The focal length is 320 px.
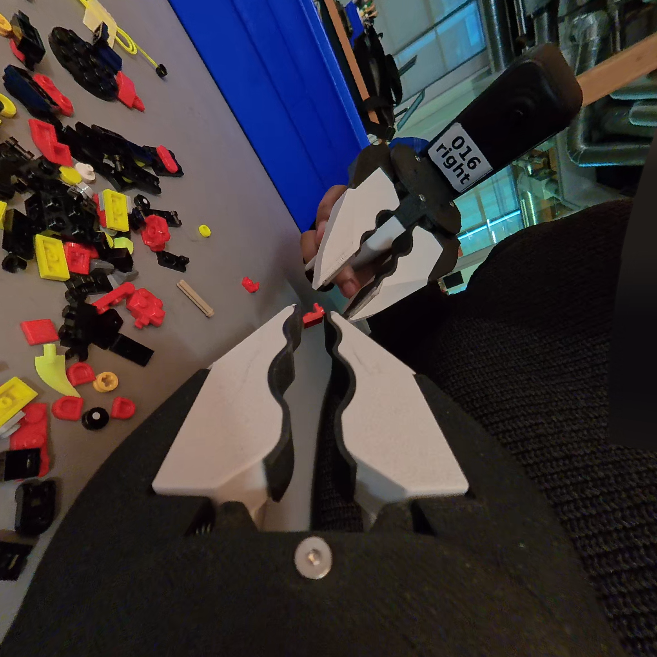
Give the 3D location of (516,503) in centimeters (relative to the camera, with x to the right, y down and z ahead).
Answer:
(3.7, 3.5, 6.1)

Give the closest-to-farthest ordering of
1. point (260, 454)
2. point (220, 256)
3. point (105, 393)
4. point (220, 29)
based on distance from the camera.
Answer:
1. point (260, 454)
2. point (105, 393)
3. point (220, 256)
4. point (220, 29)

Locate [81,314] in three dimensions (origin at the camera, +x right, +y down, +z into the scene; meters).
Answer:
(-0.091, -0.005, 0.113)

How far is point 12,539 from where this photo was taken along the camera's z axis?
0.082 m

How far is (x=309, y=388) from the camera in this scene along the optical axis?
267 millimetres

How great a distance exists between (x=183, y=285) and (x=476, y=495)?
0.539 ft

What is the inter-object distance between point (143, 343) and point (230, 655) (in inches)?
5.12

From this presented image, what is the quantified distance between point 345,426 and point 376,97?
1678 millimetres

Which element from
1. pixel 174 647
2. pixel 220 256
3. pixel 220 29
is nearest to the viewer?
pixel 174 647

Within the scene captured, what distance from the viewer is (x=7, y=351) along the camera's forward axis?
9.7cm

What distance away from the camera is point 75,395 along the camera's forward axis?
10.8cm

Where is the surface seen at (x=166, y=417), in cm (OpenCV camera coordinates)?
(-4.1, 2.3, 7.7)

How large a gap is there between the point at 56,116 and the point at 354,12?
2.483m

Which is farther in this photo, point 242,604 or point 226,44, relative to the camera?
point 226,44

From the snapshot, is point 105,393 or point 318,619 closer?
point 318,619

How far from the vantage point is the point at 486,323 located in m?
0.250

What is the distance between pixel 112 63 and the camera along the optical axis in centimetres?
18.6

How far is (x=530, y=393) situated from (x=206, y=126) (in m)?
0.313

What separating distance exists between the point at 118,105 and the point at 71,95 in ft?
0.104

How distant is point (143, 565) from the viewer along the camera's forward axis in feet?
0.153

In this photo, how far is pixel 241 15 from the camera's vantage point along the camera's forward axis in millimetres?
281

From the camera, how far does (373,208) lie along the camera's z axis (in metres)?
0.177
